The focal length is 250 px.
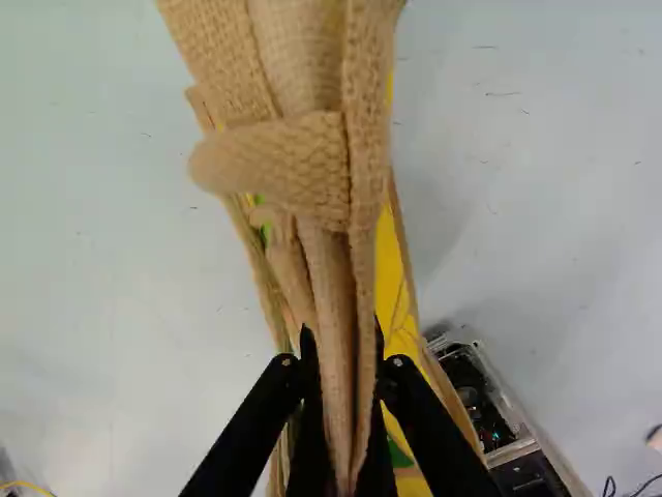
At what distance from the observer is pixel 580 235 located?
0.55 metres

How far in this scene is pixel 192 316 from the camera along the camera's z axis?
0.63 meters

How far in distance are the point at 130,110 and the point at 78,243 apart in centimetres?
33.9

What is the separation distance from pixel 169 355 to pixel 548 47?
1.10 m

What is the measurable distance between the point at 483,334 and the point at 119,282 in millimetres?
926

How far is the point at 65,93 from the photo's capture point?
0.46 metres

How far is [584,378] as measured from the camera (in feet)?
2.27

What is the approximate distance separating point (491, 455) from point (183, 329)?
70.0cm

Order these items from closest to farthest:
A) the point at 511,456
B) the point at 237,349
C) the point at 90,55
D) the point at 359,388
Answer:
the point at 359,388, the point at 511,456, the point at 90,55, the point at 237,349

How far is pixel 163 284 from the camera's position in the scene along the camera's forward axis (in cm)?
60.1

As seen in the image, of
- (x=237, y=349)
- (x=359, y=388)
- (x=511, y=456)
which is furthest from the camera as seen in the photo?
(x=237, y=349)

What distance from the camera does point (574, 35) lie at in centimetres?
43.1

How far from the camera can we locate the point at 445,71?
1.495 feet

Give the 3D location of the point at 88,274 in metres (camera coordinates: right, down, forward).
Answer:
(-0.614, 0.040, 0.593)

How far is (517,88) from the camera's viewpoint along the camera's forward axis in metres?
0.46

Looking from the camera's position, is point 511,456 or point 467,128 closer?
point 511,456

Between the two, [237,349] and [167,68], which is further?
[237,349]

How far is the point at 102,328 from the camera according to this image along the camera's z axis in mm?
644

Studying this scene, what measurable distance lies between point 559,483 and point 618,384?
0.69m

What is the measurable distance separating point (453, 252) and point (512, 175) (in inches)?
7.71

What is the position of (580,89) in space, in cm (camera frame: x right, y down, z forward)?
(46.6, -32.7, 46.0)

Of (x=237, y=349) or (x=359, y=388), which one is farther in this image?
(x=237, y=349)

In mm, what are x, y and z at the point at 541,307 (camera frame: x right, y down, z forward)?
(506, 121, 615)
